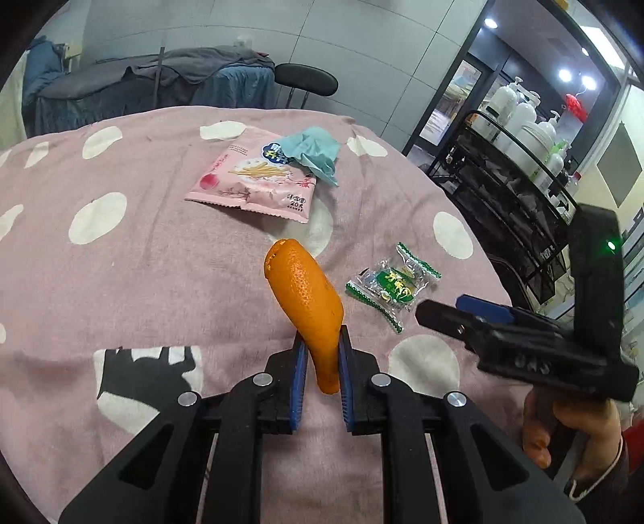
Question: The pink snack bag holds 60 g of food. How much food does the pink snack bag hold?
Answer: 60 g

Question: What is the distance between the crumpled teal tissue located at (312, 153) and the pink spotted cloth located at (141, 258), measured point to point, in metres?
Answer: roughly 0.180 m

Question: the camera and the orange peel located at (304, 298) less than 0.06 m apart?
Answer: no

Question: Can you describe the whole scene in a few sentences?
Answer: A surface covered by a pink cloth with pale spots holds a few small items, while black gripper jaws reach in from the bottom around an orange object. A hand grips a black handle on the right. Behind are a pale tiled wall, a black stool and a black rack of white bottles.

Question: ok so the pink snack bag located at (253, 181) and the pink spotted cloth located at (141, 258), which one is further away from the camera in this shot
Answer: the pink snack bag

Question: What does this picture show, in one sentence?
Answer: A black gripper holds an orange, carrot-like object over a pink spotted cloth that also has a snack bag, a crumpled teal tissue and a small clear and green wrapper on it.

